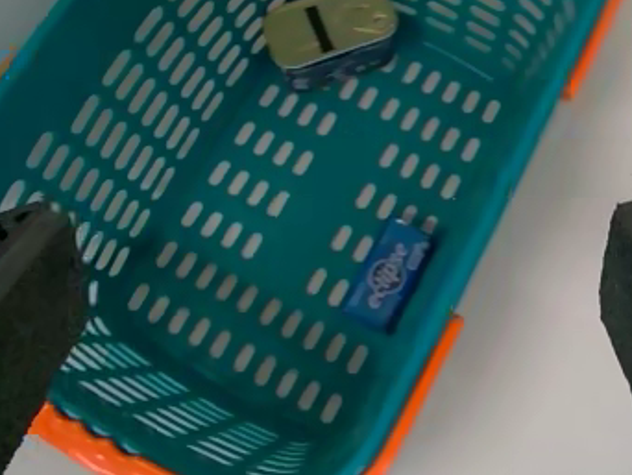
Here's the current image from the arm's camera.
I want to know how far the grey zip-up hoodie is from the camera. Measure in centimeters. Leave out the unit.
not found
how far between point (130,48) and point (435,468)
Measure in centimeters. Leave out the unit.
30.0
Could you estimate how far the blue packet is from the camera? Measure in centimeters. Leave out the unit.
51.8
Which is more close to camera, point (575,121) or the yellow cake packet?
no yellow cake packet in view
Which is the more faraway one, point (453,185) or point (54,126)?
point (453,185)
